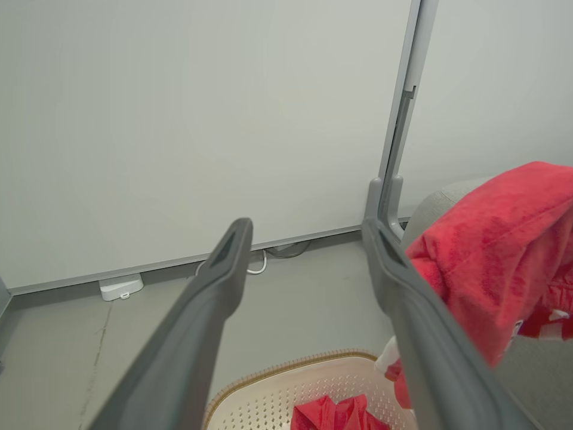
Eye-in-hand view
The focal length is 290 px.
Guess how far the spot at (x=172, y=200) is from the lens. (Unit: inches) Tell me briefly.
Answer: Looks like 27.0 inches.
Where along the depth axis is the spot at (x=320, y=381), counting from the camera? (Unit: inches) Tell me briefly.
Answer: Approximately 18.3 inches.
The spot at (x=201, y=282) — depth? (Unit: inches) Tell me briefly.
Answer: It's 3.2 inches away.
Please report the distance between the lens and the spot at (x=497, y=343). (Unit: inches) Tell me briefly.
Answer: 5.9 inches, roughly.
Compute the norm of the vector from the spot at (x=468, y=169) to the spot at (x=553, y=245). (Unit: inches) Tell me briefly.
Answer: Around 37.2 inches.
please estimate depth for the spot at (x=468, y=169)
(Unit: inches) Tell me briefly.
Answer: It's 36.8 inches away.
